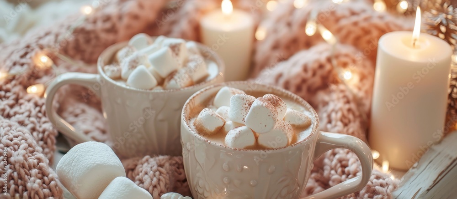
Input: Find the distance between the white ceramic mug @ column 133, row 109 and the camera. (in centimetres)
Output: roughly 47cm
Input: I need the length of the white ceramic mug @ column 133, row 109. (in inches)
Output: roughly 5in
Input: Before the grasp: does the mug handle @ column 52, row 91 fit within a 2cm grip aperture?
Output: no
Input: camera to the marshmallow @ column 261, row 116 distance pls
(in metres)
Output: roughly 0.39m
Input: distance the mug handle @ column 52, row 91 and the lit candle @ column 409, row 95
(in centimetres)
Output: roughly 26cm
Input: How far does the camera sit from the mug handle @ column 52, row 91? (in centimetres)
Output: roughly 48cm
